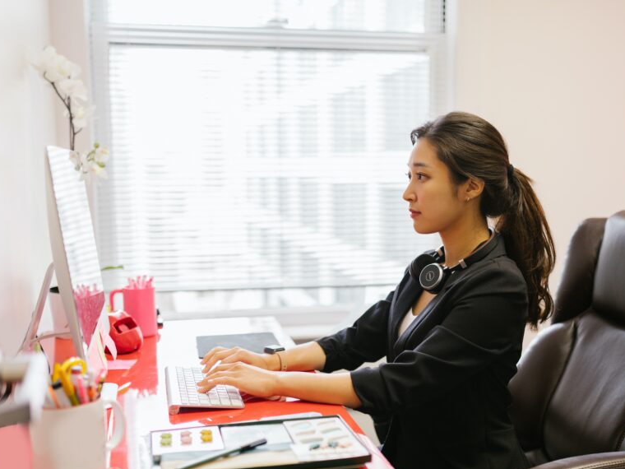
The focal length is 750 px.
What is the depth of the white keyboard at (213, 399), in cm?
145.9
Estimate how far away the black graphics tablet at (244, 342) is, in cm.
205.7
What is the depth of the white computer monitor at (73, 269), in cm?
135.4
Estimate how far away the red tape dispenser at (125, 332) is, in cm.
197.6
